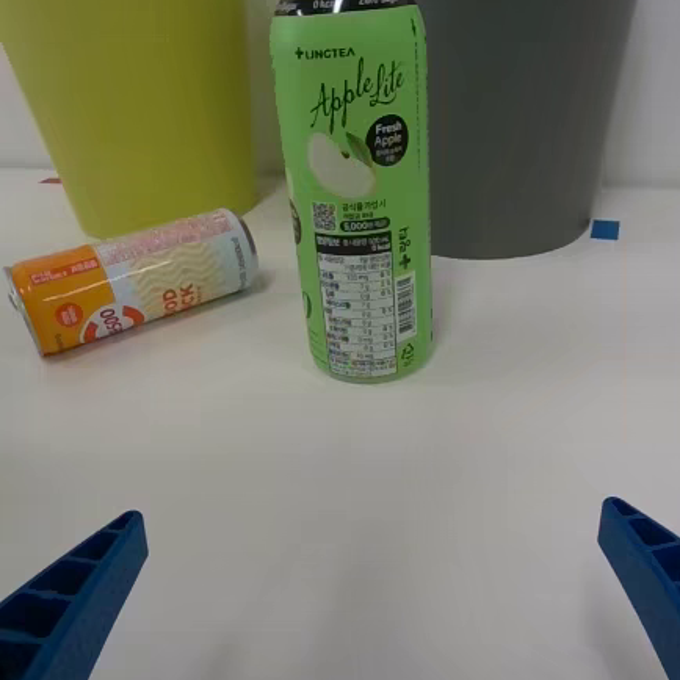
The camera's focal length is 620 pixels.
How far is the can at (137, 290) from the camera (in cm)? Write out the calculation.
Real size ≈ 5.0 cm
Endpoints: (123, 237), (146, 321)
Apparent size = √((146 − 123)² + (321 − 237)²) = 87 px
Distance = focal length × real size / apparent size = 620 × 5.0 / 87 = 35.6 cm
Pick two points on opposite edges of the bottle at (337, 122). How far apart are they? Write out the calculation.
Real size ≈ 5.9 cm
Endpoints: (280, 124), (426, 119)
Apparent size = √((426 − 280)² + (124 − 119)²) = 146 px
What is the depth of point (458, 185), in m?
0.391
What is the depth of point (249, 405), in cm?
29.4
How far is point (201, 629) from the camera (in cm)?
19.3
